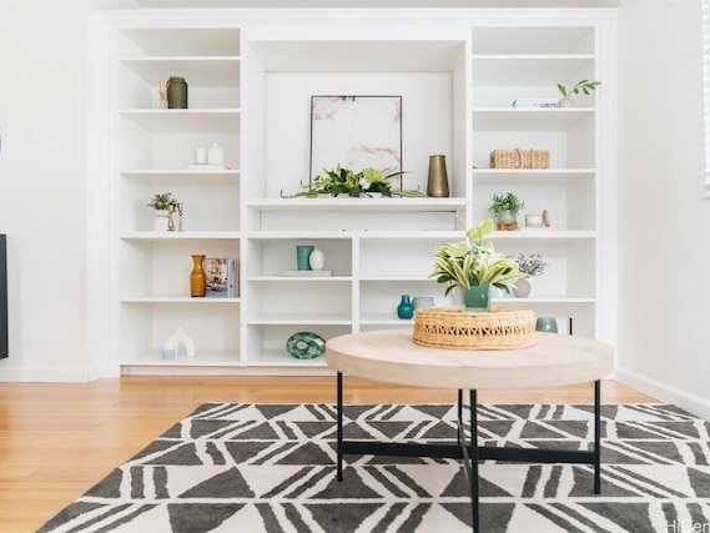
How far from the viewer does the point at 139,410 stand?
247cm

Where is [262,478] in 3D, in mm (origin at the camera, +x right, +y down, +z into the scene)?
(-292, 673, 1606)

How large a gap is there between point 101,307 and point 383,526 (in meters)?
2.53

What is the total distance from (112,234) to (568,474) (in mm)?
2863

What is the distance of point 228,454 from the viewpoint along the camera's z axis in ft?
5.98

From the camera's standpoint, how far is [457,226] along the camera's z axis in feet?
11.2

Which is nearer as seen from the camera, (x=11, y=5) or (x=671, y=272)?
(x=671, y=272)

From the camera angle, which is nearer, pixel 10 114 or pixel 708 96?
pixel 708 96

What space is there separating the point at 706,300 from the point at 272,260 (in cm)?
259

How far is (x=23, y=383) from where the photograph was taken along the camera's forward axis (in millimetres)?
3055

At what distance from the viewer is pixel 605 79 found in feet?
10.2

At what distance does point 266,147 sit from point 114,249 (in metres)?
1.22

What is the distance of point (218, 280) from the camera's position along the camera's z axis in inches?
133

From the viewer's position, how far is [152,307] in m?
3.63

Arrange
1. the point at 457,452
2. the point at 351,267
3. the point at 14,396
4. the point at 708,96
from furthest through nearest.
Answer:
1. the point at 351,267
2. the point at 14,396
3. the point at 708,96
4. the point at 457,452

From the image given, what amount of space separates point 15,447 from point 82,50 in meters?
2.35

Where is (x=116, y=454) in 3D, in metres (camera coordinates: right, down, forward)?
(-0.87, 0.69, 1.86)

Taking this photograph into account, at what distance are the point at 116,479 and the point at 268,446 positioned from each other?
0.52 metres

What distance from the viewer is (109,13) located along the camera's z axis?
319 centimetres

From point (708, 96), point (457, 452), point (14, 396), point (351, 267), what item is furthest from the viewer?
point (351, 267)

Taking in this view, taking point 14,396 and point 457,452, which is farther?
point 14,396

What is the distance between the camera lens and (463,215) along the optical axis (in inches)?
125

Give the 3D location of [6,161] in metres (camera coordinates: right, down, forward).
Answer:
(-2.11, -0.64, 3.12)
